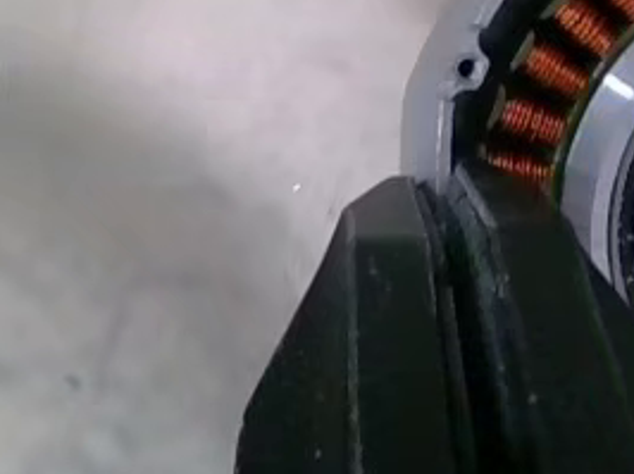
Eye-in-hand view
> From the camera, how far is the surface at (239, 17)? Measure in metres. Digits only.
0.12
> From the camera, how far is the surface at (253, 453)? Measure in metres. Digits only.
0.06
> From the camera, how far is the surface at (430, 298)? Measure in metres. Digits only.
0.07
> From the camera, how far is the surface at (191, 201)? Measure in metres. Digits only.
0.13
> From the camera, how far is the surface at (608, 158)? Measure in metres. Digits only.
0.10
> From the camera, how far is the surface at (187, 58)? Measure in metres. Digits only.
0.12
